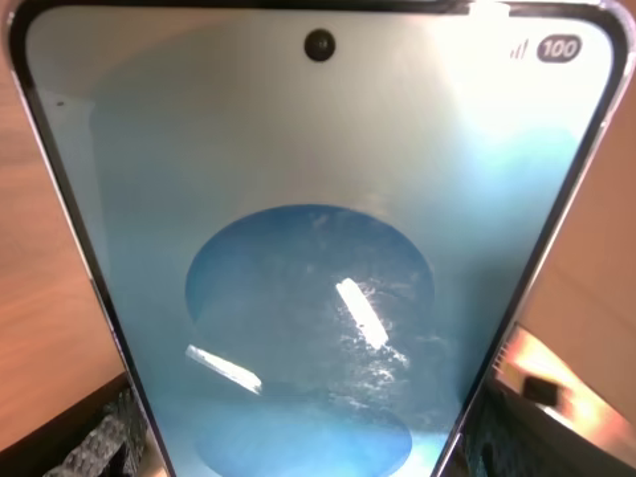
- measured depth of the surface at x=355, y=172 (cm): 6.3
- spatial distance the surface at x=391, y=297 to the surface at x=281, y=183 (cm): 2.8
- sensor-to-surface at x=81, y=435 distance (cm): 6.7
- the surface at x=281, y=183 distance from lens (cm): 6.4
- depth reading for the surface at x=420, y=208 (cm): 6.6
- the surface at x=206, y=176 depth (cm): 6.2
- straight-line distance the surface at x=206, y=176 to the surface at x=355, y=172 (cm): 2.2
